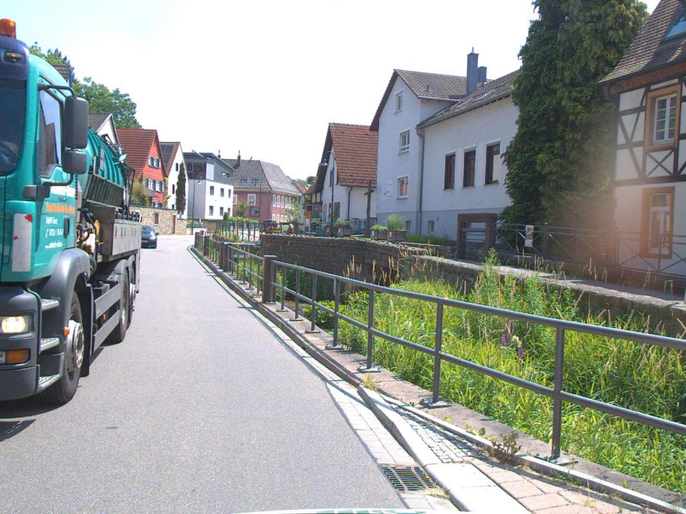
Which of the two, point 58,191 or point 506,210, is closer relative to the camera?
point 58,191

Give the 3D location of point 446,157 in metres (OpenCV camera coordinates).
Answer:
(5.55, -5.05, 37.00)

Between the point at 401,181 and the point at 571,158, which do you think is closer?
the point at 571,158

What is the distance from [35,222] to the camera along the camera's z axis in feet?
18.0

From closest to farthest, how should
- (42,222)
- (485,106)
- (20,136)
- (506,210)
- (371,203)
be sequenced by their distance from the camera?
(42,222) → (20,136) → (506,210) → (485,106) → (371,203)

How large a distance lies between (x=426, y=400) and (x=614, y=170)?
1702 cm

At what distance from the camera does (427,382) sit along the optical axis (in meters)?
8.07

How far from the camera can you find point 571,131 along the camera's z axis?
24126 mm

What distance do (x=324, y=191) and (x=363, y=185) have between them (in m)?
9.21

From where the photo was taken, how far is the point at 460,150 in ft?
115

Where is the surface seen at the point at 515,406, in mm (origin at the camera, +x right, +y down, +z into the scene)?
(1619, 1340, 6522)

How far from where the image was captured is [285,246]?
2679cm

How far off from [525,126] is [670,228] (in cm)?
812

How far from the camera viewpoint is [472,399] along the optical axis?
702 cm

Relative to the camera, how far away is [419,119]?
4026 cm

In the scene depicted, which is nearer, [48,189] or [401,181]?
[48,189]

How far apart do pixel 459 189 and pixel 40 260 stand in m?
30.8

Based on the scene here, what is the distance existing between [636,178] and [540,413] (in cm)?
1544

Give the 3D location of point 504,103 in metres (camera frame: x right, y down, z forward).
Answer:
(7.09, -6.44, 30.47)

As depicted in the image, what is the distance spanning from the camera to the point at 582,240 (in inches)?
896

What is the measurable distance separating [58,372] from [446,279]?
9.72 metres

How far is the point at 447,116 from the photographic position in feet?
117

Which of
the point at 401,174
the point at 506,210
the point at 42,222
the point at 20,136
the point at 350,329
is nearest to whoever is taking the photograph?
the point at 42,222
